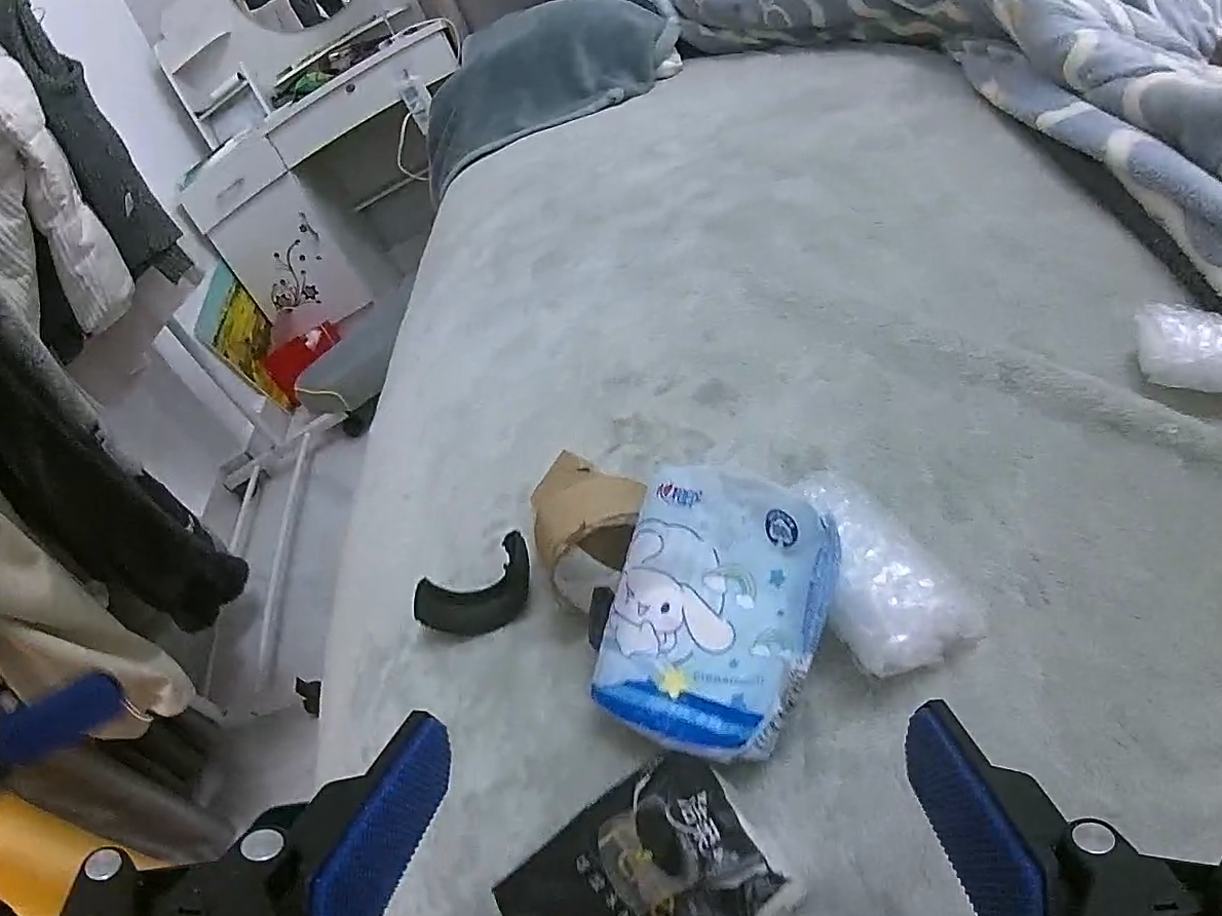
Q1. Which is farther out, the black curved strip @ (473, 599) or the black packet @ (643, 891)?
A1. black curved strip

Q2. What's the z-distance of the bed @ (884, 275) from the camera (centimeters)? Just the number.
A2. 29.2

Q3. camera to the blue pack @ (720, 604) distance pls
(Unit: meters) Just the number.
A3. 0.173

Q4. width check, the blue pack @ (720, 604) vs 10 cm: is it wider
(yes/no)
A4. No

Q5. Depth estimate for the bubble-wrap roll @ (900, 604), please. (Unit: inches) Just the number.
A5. 6.5

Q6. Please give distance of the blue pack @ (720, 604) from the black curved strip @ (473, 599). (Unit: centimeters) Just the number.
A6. 11.1

